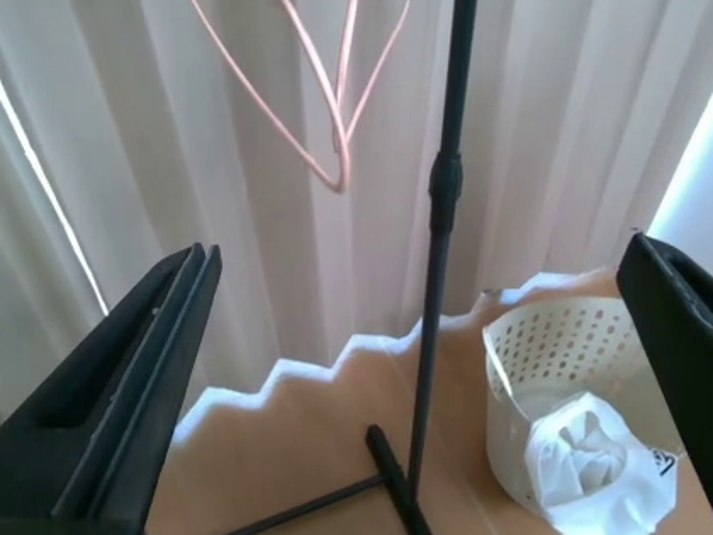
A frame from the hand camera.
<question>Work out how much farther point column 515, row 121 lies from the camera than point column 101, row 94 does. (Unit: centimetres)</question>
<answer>Point column 515, row 121 is farther by 32.7 cm.</answer>
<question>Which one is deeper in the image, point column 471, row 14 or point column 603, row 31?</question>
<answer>Point column 603, row 31, by depth.</answer>
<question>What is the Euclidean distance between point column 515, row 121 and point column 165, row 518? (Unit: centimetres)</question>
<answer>They're about 107.9 cm apart.</answer>
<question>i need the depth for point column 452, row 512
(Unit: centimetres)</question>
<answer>Around 114.4 cm.</answer>
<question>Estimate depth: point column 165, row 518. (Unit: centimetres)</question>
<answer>I'd say 114.3 cm.</answer>
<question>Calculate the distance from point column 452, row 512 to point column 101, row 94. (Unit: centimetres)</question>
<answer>About 99.7 cm, straight-line.</answer>
